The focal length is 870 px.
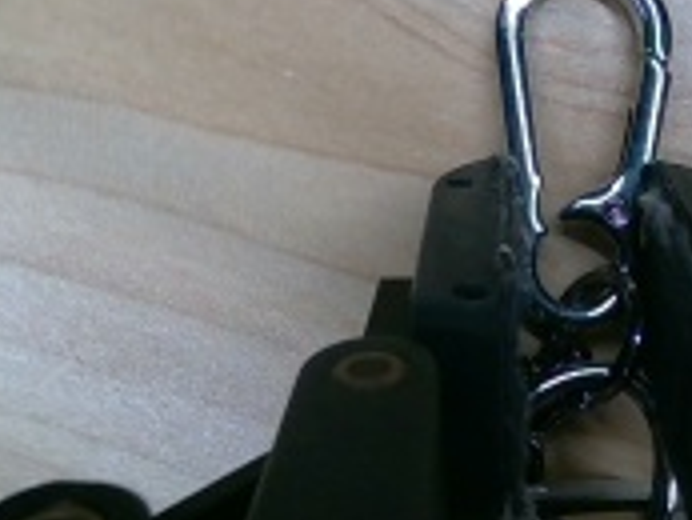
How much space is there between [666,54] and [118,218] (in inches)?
2.77

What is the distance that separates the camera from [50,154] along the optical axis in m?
0.112

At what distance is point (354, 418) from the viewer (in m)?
0.067

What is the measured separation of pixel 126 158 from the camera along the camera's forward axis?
11.2 cm

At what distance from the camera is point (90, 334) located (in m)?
0.114

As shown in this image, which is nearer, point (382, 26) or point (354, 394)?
point (354, 394)

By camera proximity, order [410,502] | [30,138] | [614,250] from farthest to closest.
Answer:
[30,138]
[614,250]
[410,502]

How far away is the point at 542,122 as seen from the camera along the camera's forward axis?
0.106 m

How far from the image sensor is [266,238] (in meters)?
0.111

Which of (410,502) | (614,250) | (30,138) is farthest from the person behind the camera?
(30,138)

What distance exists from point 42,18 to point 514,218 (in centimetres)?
6.3

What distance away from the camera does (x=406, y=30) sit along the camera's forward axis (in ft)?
0.349

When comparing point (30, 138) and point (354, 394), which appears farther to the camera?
point (30, 138)

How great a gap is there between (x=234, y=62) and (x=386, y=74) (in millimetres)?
18

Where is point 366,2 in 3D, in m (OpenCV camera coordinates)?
(0.003, -0.032, 0.107)

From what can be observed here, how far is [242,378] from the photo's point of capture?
4.45 inches

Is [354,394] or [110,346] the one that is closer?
[354,394]

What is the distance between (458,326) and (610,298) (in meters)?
0.026

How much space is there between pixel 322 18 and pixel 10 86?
3.8cm

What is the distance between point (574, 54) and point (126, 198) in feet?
0.190

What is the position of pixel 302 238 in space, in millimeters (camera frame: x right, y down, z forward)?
(-5, -3, 110)

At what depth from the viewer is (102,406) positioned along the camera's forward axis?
0.115 m

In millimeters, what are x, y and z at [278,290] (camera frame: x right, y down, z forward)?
(-8, 4, 111)
